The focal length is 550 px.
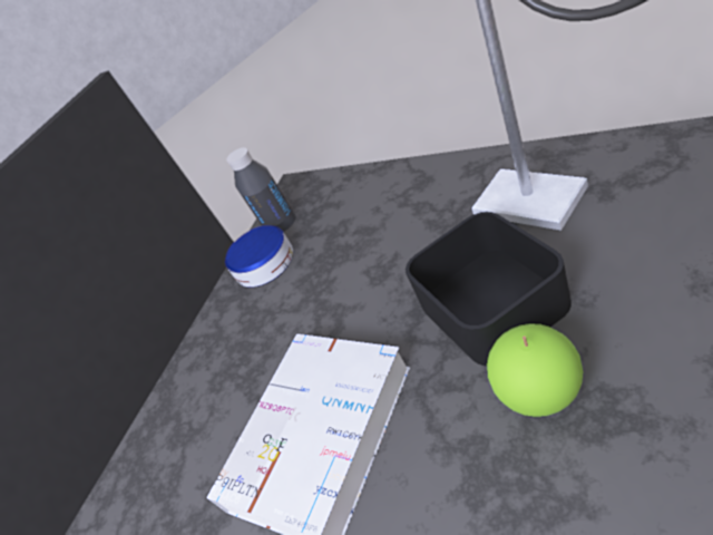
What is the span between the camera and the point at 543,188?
60.6cm

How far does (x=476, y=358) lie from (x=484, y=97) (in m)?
1.89

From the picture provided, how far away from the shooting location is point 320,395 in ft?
1.65

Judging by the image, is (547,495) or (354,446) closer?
(547,495)

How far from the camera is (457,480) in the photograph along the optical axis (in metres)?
0.43

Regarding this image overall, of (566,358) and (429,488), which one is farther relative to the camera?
(429,488)

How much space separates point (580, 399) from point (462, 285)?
0.555ft

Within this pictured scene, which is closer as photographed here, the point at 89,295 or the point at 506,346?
the point at 506,346

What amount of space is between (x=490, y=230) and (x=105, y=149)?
604mm

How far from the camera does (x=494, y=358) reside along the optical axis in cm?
43.2

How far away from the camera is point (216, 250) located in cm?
104.5

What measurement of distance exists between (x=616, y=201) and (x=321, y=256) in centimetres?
34.3

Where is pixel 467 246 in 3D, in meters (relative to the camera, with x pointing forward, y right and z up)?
(0.573, 0.115, 0.021)

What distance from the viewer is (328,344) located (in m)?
0.54

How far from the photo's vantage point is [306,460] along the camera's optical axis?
18.10 inches

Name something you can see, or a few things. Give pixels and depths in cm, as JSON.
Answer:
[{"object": "bottle", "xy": [260, 191], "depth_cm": 72.3}, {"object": "bin", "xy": [488, 282], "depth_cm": 55.9}, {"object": "book", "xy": [312, 437], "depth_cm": 47.4}, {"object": "can", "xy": [259, 255], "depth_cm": 69.0}]

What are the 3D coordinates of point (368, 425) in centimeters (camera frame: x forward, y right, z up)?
(46.8, 1.0, -13.4)

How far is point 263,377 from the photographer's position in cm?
59.2
